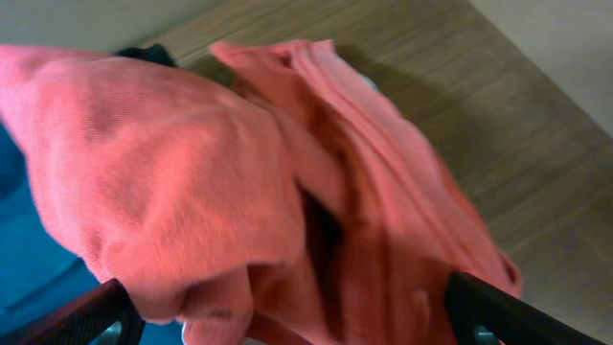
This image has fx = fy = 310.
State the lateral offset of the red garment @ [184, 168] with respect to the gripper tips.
Looks like 3.6 centimeters to the left.
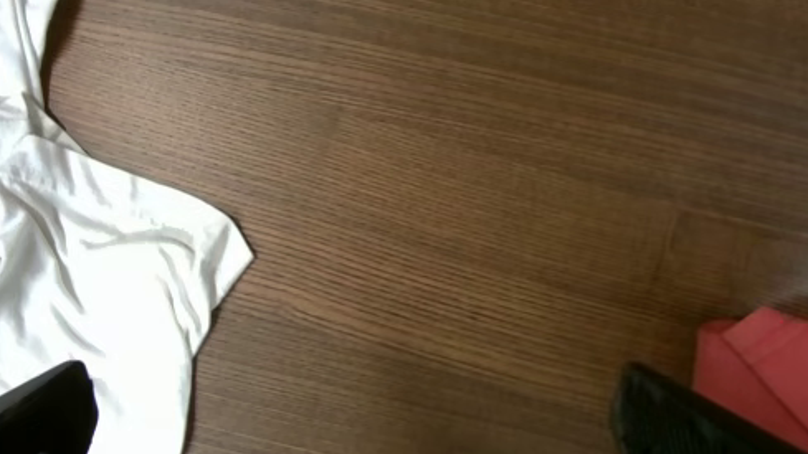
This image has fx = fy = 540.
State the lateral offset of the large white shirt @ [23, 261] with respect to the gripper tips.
Looks like 14.7 centimeters to the left.
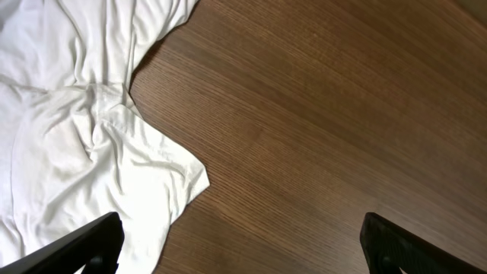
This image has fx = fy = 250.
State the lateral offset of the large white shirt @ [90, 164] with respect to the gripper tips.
Looks like 13.4 centimeters to the left.
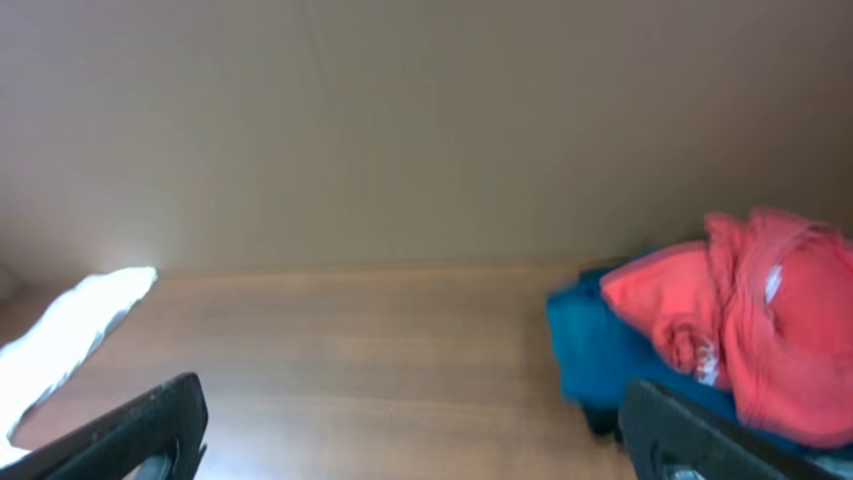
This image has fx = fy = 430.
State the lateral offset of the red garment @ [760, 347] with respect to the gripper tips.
Looks like 26.9 centimeters to the right.
